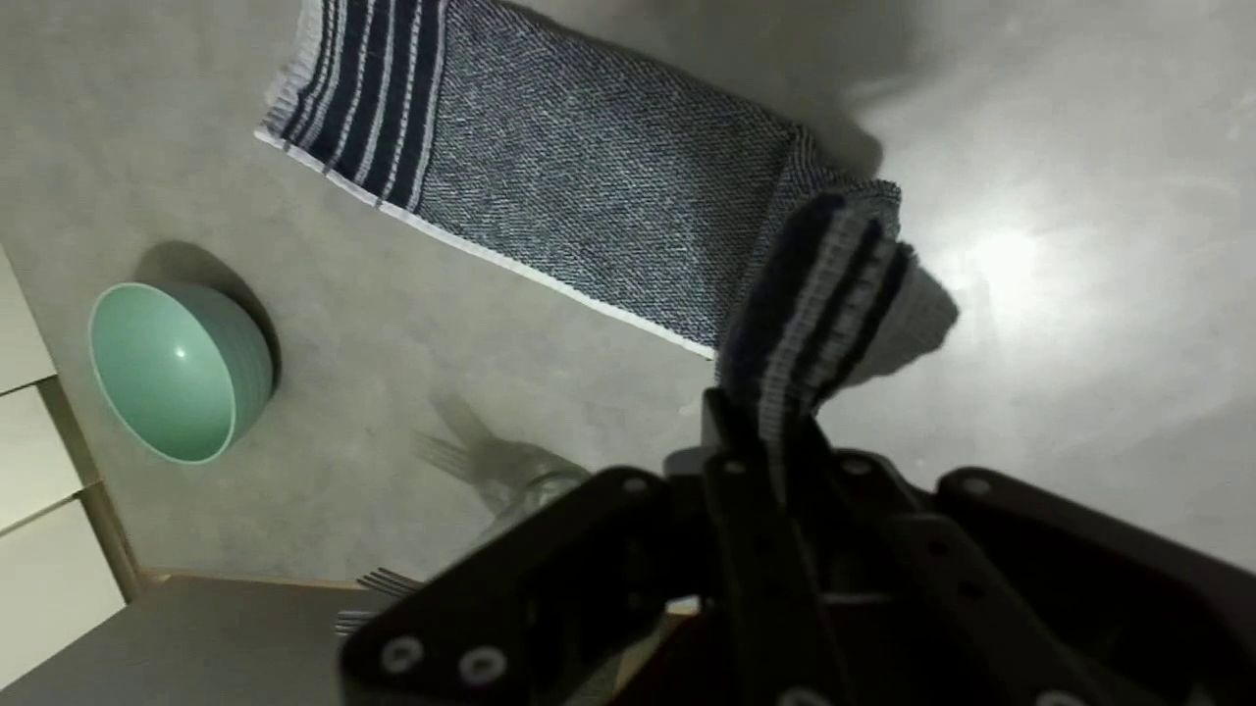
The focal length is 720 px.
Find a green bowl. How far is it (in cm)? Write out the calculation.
Position in the image: (177, 374)
Edges: (112, 286), (243, 434)
Apparent size = √((243 - 112)² + (434 - 286)²) = 198 px
Physical size ≈ 15.9 cm
Distance from the camera = focal length × physical size / apparent size = 720 × 15.9 / 198 = 57.8 cm
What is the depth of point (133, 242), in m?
0.619
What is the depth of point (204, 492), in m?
0.704
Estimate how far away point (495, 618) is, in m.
0.090
